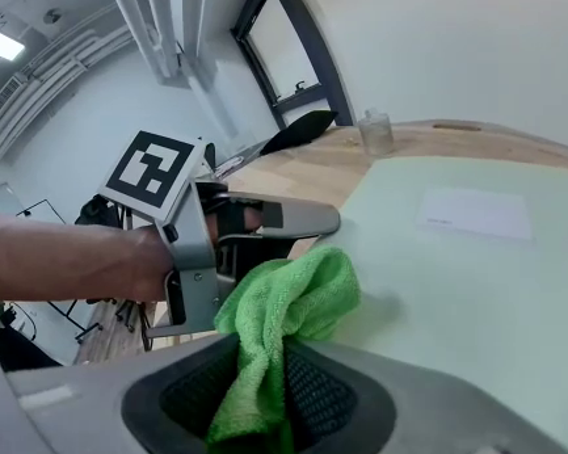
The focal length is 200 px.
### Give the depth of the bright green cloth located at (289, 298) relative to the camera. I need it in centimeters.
It's about 9.9 cm away.

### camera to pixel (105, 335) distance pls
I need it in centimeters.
About 156.9 cm from the camera.

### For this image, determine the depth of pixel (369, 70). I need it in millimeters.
It's 836 mm away.

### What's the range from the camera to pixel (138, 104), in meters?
1.894 m from the camera.

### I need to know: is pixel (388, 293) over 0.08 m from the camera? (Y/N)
Y

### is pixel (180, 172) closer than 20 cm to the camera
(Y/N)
Y

